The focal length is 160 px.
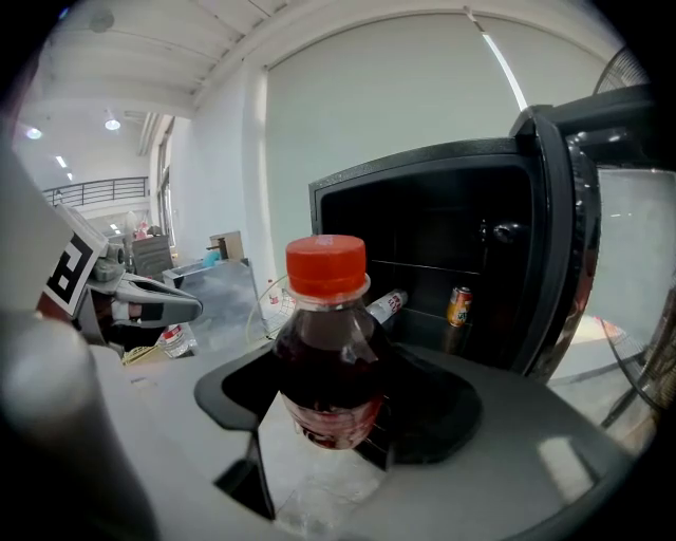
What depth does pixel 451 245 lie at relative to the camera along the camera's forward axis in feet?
1.287

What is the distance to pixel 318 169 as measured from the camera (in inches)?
33.80

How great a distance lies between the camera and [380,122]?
629 mm

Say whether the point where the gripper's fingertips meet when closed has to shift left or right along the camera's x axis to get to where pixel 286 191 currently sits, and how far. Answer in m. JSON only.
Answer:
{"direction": "left", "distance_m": 0.326}

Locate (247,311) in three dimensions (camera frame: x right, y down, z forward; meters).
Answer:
(-0.604, 0.308, 0.993)

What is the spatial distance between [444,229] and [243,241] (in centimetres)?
114.5

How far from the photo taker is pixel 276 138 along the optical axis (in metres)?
0.933

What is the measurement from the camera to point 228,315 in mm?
864

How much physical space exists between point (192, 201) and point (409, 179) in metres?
2.017

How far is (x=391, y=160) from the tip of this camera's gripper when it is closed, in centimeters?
22.1

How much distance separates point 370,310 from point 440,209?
34.6 cm

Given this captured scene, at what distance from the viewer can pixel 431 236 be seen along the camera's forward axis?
1.398 feet

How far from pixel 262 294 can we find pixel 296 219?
1.976 feet

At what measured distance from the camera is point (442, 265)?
1.389ft

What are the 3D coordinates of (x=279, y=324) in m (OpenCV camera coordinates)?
(-0.417, 0.435, 1.107)

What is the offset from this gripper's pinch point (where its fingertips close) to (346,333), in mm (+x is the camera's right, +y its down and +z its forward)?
(13, -19, -30)

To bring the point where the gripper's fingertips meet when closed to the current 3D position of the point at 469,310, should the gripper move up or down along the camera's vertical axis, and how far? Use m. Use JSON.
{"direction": "down", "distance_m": 0.064}

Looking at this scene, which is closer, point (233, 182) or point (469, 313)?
point (469, 313)

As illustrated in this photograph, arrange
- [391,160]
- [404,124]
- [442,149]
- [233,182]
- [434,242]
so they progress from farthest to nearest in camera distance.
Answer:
[233,182], [404,124], [434,242], [391,160], [442,149]

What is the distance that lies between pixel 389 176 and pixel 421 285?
15.69 inches

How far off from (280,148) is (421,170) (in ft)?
3.816

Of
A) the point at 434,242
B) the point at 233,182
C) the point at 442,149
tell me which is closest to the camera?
the point at 442,149

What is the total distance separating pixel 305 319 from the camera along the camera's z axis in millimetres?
81

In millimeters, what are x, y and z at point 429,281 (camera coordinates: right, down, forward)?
(295, 48, 458)

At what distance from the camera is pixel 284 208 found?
3.454ft

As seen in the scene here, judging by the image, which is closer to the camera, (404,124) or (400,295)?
(400,295)

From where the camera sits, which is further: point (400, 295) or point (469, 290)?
point (400, 295)
